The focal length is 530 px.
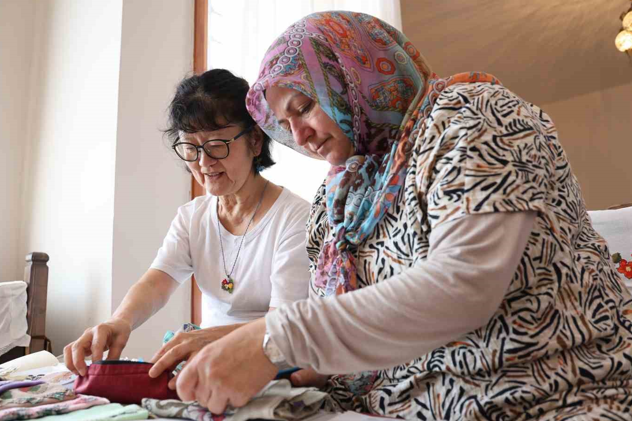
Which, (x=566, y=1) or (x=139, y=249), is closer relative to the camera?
(x=139, y=249)

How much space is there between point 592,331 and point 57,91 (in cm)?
286

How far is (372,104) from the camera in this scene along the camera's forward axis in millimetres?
960

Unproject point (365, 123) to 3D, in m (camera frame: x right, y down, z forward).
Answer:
(0.09, -0.16, 0.97)

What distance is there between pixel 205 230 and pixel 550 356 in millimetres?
1115

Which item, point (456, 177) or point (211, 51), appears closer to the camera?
point (456, 177)

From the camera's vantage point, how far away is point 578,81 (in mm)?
5979

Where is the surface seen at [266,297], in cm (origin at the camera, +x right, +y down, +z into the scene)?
(-13, 24, 144)

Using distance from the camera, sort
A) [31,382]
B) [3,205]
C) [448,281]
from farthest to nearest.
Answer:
[3,205]
[31,382]
[448,281]

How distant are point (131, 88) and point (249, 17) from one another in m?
0.61

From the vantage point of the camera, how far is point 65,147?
268 cm

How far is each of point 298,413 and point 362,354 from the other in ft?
0.35

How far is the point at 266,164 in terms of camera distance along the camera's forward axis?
5.24 ft

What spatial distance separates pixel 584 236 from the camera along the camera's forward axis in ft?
2.65

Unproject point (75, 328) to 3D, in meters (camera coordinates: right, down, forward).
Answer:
(-1.10, 0.54, 2.38)

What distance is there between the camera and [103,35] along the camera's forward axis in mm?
2431

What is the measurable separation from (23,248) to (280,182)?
1.64 metres

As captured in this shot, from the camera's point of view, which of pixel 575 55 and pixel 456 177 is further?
pixel 575 55

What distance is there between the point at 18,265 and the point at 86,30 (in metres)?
1.38

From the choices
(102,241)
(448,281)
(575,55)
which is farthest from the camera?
(575,55)

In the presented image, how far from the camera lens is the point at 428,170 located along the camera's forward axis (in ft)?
2.41

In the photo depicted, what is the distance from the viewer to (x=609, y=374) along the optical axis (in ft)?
2.24

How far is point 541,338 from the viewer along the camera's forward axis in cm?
67
